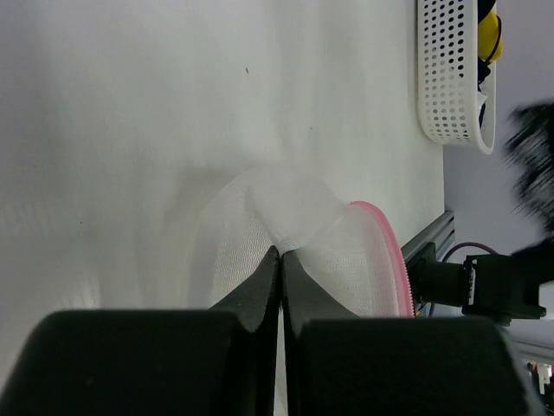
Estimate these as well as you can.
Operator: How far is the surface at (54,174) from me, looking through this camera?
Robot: 14.0 cm
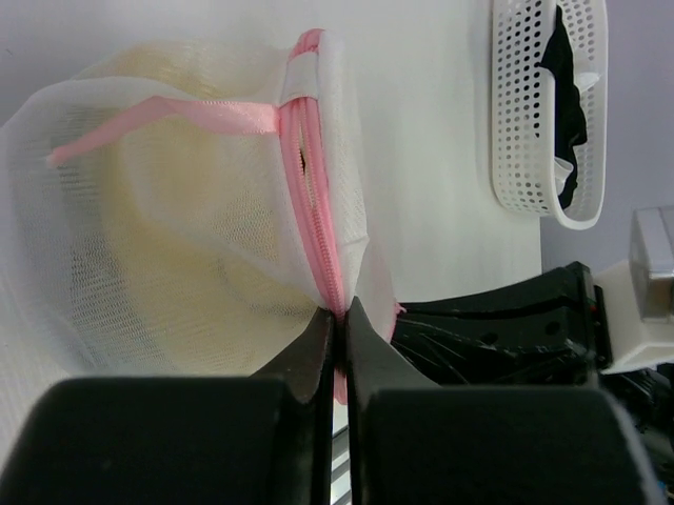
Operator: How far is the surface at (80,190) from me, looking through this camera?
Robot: 20.8 cm
